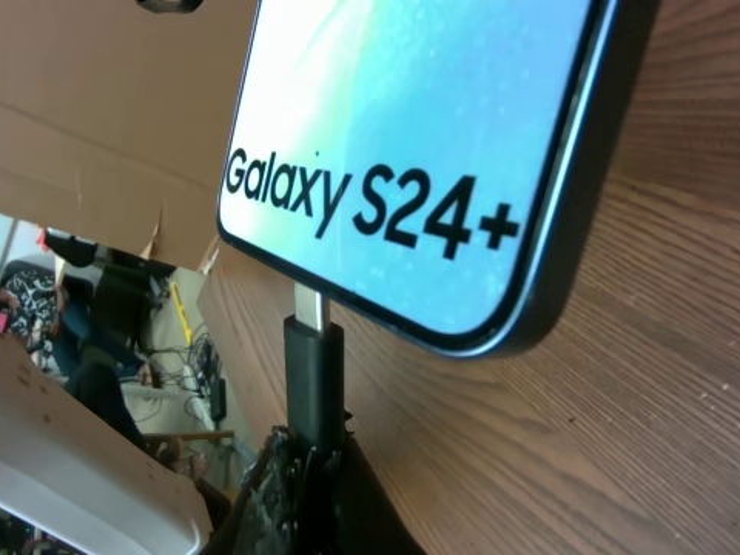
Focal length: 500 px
### Now find how far the point at x=215, y=275 is from the charger @ x=315, y=378.
~78.5 cm

### Now find how far the point at x=705, y=495 is from the point at x=356, y=253.
~28.7 cm

### Now find how far the point at x=11, y=346 is from the point at x=285, y=139.
~24.6 cm

### Now find how far the point at x=211, y=238 is from the point at x=299, y=373.
~79.6 cm

